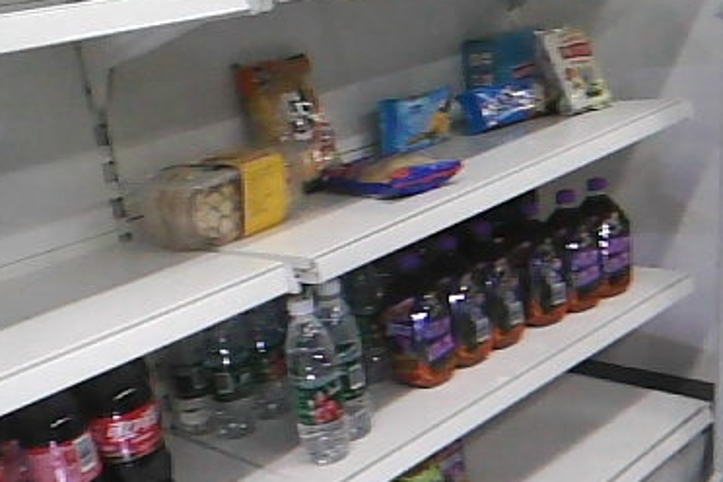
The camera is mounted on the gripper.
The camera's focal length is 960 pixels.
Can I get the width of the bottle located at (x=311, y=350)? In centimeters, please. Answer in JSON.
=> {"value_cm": 5.8}
